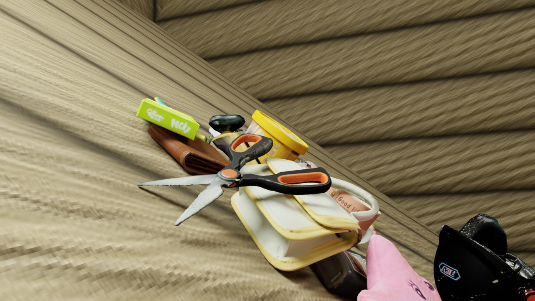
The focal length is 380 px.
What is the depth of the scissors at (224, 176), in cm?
45.9
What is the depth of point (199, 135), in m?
0.689
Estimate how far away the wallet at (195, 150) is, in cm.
58.7
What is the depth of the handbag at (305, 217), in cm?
50.8
